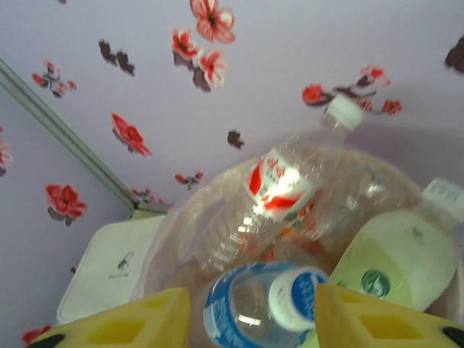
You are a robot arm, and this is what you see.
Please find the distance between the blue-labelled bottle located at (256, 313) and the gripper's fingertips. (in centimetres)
about 9 cm
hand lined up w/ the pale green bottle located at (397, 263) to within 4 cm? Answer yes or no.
no
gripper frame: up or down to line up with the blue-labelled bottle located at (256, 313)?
down
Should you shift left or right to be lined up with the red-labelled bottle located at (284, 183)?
right
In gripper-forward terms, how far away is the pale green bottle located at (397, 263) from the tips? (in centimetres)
about 8 cm
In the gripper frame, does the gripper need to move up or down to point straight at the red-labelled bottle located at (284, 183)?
down
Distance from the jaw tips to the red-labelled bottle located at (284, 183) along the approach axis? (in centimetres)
about 17 cm
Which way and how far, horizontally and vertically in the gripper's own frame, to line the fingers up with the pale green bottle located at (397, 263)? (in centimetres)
9 cm right; 5 cm down
